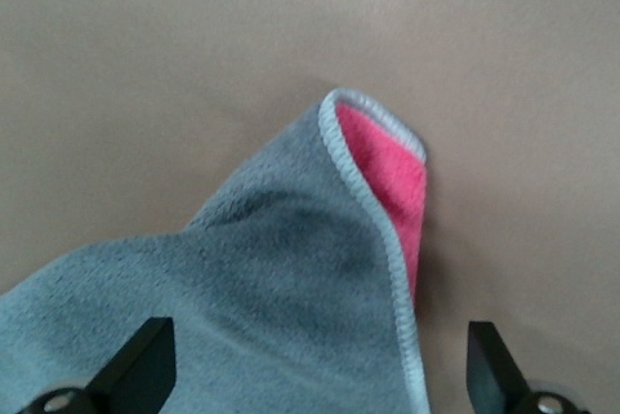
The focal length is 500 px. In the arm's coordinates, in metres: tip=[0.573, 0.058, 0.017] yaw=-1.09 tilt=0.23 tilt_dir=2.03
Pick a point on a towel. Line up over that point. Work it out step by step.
Towel: pixel (285, 283)
Going straight down, the gripper lands at: (334, 316)
Error right in the image: about -0.017 m
Error up in the image: about 0.012 m
Image right, in the arm's axes = (cos(yaw), sin(yaw)) = (cos(-1.09), sin(-1.09)) = (0.462, -0.887)
Image up, in the arm's axes = (-sin(yaw), cos(yaw)) = (0.887, 0.462)
Move = error right * image right + error up * image up = -0.017 * (0.462, -0.887) + 0.012 * (0.887, 0.462) = (0.003, 0.021) m
Target = tip + move = (0.573, 0.058) + (0.003, 0.021) = (0.576, 0.079) m
Length of the move = sqrt(0.003^2 + 0.021^2) = 0.021 m
Lined up to begin with (within 0.02 m)? 0.021 >= 0.02, so no
